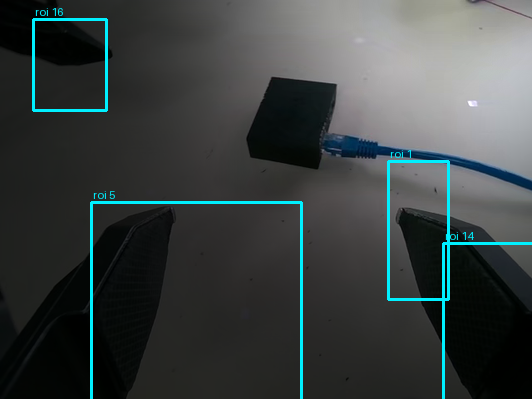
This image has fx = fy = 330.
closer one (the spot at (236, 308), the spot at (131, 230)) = spot at (131, 230)
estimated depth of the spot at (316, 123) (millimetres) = 188
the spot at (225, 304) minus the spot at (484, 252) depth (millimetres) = 90
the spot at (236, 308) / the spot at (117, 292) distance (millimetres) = 100
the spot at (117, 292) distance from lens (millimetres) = 65
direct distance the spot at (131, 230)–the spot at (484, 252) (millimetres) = 76
